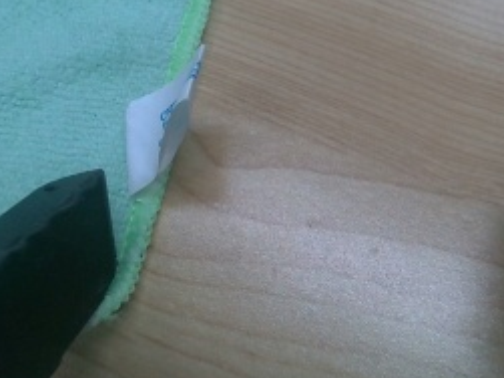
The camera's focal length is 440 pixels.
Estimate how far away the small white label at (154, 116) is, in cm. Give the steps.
Actual span ≈ 1.4 cm
Endpoints: (128, 111), (184, 123)
Span in the image = sqrt((184 - 128)^2 + (123 - 111)^2) = 57 px
Distance = focal length * actual span / span in the image = 440 * 1.4 / 57 = 10.8 cm
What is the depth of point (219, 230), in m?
0.102
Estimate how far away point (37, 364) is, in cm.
6.3
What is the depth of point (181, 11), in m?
0.130
